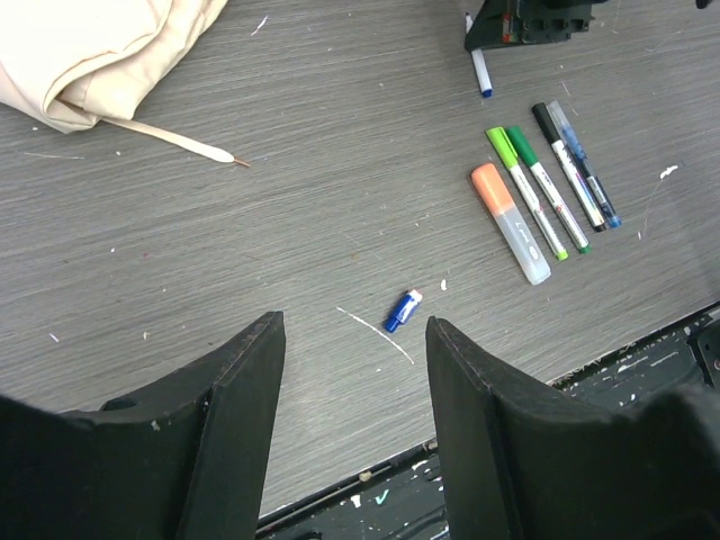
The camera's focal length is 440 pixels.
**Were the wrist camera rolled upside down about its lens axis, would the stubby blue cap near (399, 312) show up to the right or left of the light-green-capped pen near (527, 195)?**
Right.

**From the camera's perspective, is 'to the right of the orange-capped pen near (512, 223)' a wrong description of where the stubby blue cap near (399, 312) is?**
Yes.

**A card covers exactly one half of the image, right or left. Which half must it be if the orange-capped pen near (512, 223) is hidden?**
Right.

